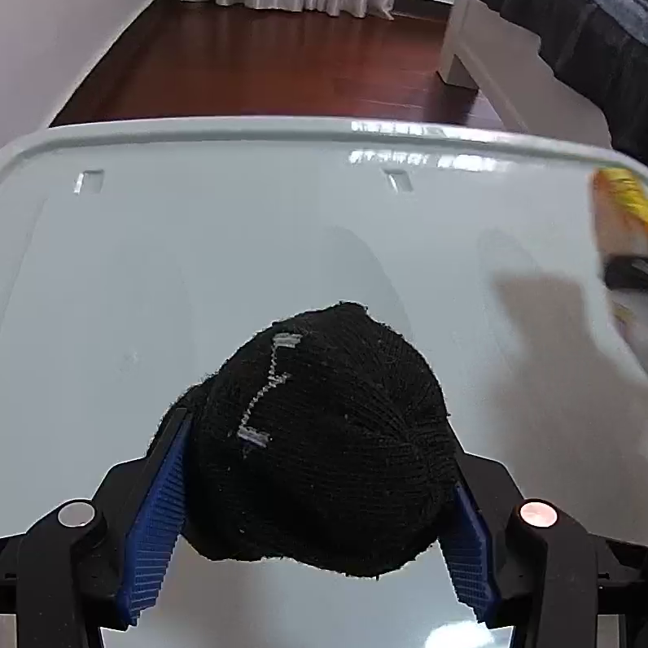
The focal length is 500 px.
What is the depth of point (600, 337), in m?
0.285
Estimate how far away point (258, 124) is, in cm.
38.4
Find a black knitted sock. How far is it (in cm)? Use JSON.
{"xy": [321, 444], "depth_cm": 8.8}
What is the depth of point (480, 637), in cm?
16.5
